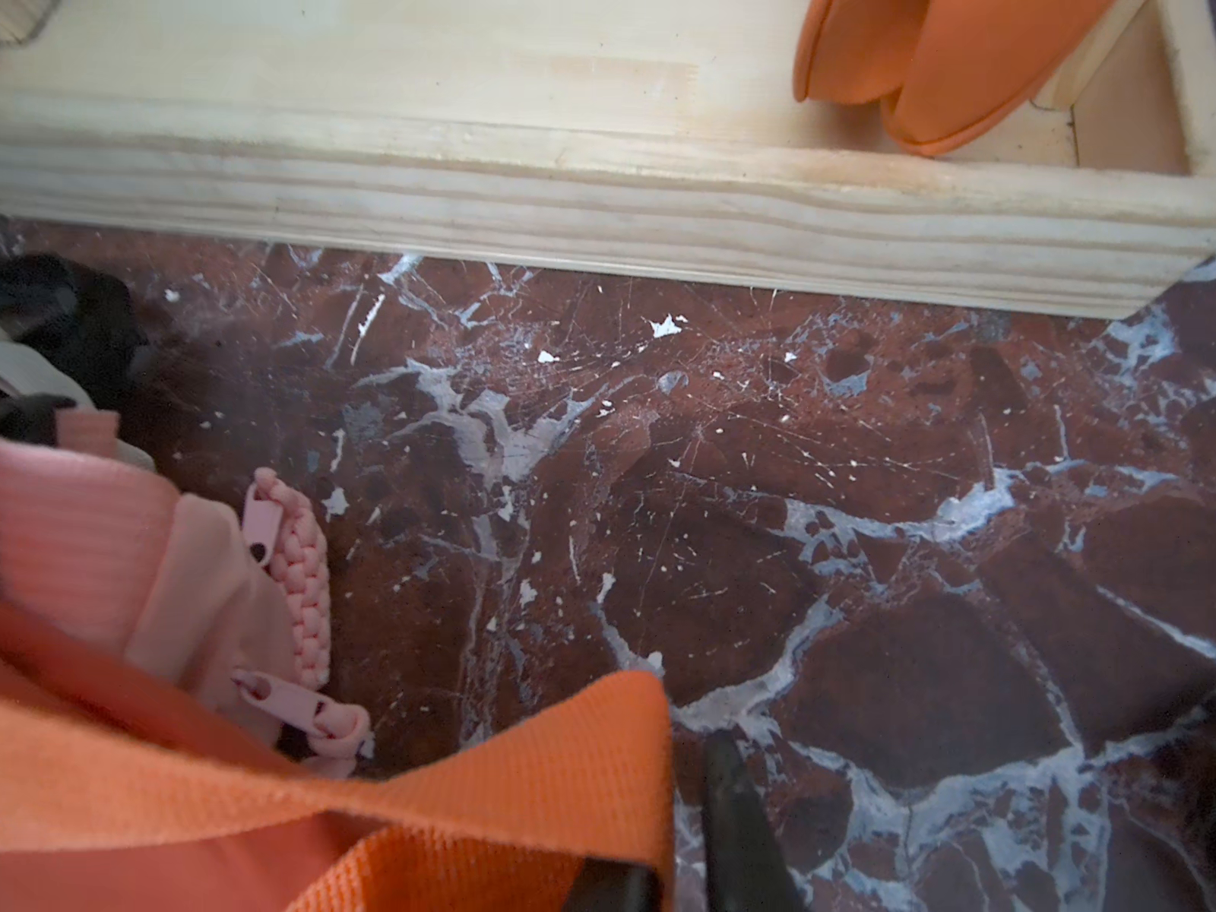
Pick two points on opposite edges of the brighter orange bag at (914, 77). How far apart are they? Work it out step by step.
Physical span: about 6.5 cm
Opposite edges: (793, 77), (1048, 77)
Span in pixels = 1048 - 793 = 255 px
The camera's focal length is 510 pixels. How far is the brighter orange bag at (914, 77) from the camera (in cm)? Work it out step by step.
Depth = focal length * physical span / span in pixels = 510 * 6.5 / 255 = 13.0 cm
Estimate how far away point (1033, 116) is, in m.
0.230
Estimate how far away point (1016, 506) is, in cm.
18.7
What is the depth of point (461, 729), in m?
0.172
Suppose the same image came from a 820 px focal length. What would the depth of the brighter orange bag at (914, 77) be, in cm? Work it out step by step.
Depth = focal length * physical span / span in pixels = 820 * 6.5 / 255 = 20.9 cm
